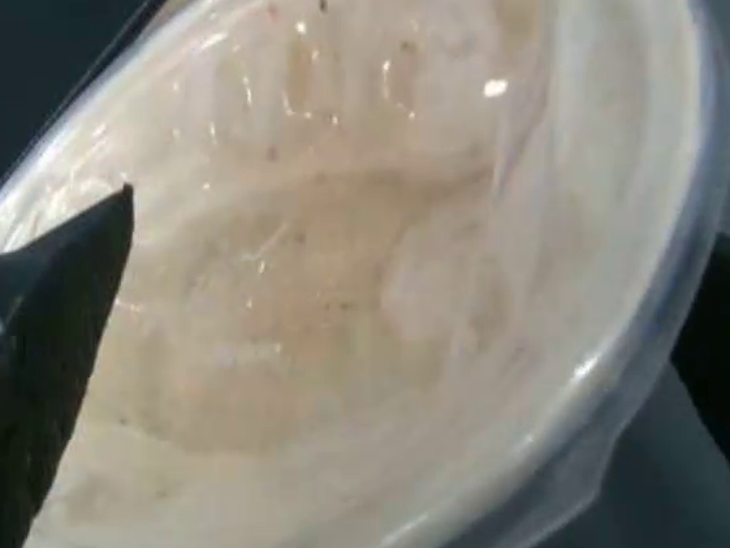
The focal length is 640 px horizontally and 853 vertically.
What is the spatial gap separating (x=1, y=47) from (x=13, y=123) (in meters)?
0.04

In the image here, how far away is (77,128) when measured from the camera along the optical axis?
20.2cm

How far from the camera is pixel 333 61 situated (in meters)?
0.18

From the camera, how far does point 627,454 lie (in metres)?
0.17

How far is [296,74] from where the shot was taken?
0.607 feet

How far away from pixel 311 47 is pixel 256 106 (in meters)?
0.02

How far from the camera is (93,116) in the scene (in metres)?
0.20

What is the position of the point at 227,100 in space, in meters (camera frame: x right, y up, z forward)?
(-0.043, 0.041, 0.195)

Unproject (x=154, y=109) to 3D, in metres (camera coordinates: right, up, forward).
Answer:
(-0.067, 0.039, 0.198)

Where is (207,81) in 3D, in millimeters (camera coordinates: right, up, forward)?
(-49, 45, 194)

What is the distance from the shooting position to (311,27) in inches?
7.06

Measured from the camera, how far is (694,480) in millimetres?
155

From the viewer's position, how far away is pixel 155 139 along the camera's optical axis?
0.20 m

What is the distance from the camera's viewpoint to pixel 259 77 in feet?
0.62
